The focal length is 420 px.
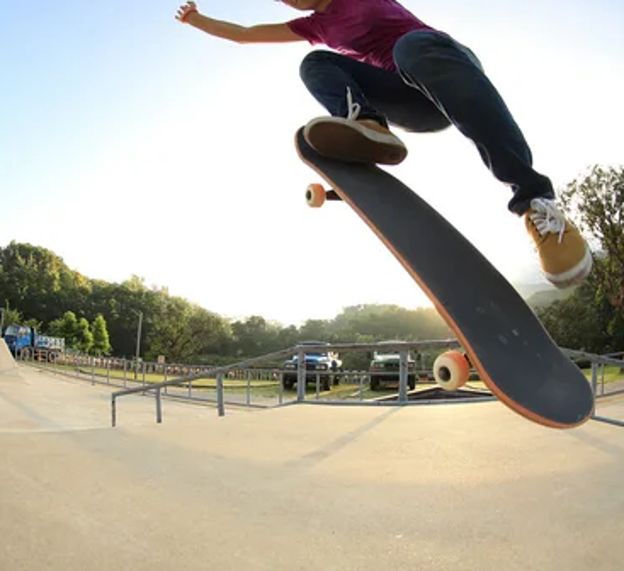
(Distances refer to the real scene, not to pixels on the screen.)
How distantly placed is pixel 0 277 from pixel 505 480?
59.9 ft

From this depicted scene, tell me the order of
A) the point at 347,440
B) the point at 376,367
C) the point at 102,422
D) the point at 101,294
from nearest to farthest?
1. the point at 347,440
2. the point at 102,422
3. the point at 376,367
4. the point at 101,294

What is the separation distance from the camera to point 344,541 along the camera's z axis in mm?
1442

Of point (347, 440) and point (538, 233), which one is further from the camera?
point (347, 440)

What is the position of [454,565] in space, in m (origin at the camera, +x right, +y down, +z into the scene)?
(0.45, 0.88, 1.29)

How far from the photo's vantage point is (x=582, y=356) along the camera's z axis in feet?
11.8

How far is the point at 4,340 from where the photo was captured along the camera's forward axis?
6538 millimetres

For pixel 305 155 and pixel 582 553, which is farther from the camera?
pixel 305 155

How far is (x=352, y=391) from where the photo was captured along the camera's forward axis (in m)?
7.97

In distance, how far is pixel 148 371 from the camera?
605 centimetres

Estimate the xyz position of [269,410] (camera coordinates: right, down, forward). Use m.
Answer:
(-0.46, 1.33, 4.36)

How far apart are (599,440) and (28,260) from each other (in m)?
20.5

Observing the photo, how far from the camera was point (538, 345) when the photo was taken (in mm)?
1510

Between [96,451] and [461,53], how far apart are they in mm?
2673

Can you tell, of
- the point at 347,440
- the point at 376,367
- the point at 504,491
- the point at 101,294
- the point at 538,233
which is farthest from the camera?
the point at 101,294

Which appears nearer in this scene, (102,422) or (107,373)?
(102,422)

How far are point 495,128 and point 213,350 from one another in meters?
16.6

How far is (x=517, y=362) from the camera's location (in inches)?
54.6

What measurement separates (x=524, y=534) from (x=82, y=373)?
8.74 meters

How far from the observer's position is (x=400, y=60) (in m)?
1.70

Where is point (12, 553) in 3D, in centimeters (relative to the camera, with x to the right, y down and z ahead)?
(-94, 84, 124)

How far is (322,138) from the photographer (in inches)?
74.5

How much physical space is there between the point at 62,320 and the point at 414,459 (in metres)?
16.9
